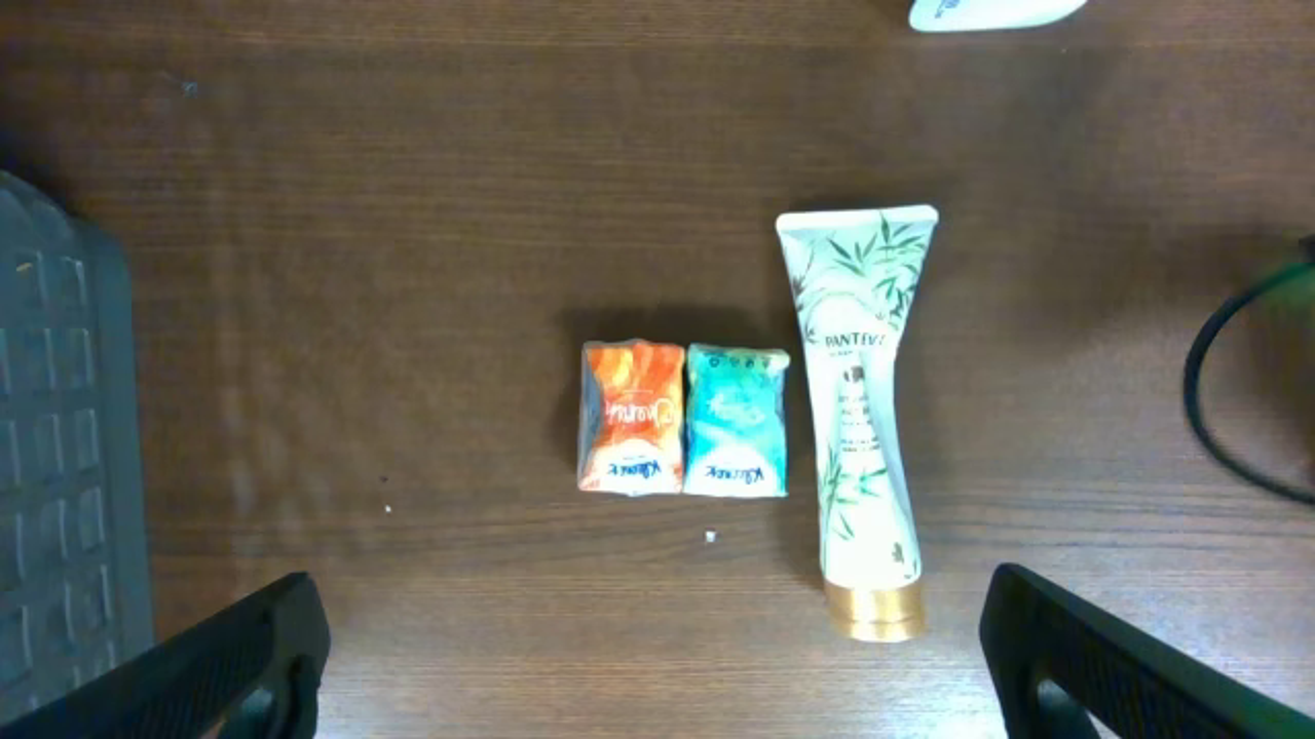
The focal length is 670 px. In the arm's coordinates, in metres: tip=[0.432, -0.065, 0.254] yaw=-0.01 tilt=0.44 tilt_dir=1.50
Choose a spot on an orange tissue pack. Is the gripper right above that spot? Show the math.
Orange tissue pack: pixel (631, 393)
Spot straight below the gripper: (644, 431)
Gap right in the picture ≈ -0.007 m
Gap up in the picture ≈ 0.018 m
Picture right, in the arm's axes = (cos(yaw), sin(yaw)) = (cos(-0.01), sin(-0.01)) = (1.000, -0.010)
Picture up, in the arm's axes = (-sin(yaw), cos(yaw)) = (0.010, 1.000)
Move = gap right * picture right + gap up * picture up = -0.007 * (1.000, -0.010) + 0.018 * (0.010, 1.000) = (-0.007, 0.018) m
Target = tip + move = (0.432, -0.065) + (-0.007, 0.018) = (0.425, -0.047) m
Distance to move = sqrt((-0.007)^2 + 0.018^2) = 0.019 m
Lined up (within 0.02 m)? 0.019 < 0.02, so yes
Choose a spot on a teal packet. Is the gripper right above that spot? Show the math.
Teal packet: pixel (736, 376)
Spot straight below the gripper: (644, 431)
Gap right in the picture ≈ 0.044 m
Gap up in the picture ≈ 0.026 m
Picture right, in the arm's axes = (cos(yaw), sin(yaw)) = (cos(-0.01), sin(-0.01)) = (1.000, -0.010)
Picture up, in the arm's axes = (-sin(yaw), cos(yaw)) = (0.010, 1.000)
Move = gap right * picture right + gap up * picture up = 0.044 * (1.000, -0.010) + 0.026 * (0.010, 1.000) = (0.044, 0.026) m
Target = tip + move = (0.432, -0.065) + (0.044, 0.026) = (0.476, -0.039) m
Distance to move = sqrt(0.044^2 + 0.026^2) = 0.051 m
Lined up (within 0.02 m)? 0.051 >= 0.02, so no
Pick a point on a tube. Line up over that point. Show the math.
Tube: pixel (855, 249)
Spot straight below the gripper: (644, 431)
Gap right in the picture ≈ 0.101 m
Gap up in the picture ≈ 0.089 m
Picture right, in the arm's axes = (cos(yaw), sin(yaw)) = (cos(-0.01), sin(-0.01)) = (1.000, -0.010)
Picture up, in the arm's axes = (-sin(yaw), cos(yaw)) = (0.010, 1.000)
Move = gap right * picture right + gap up * picture up = 0.101 * (1.000, -0.010) + 0.089 * (0.010, 1.000) = (0.102, 0.088) m
Target = tip + move = (0.432, -0.065) + (0.102, 0.088) = (0.534, 0.023) m
Distance to move = sqrt(0.102^2 + 0.088^2) = 0.135 m
Lined up before moving (within 0.02 m)? 0.135 >= 0.02, so no
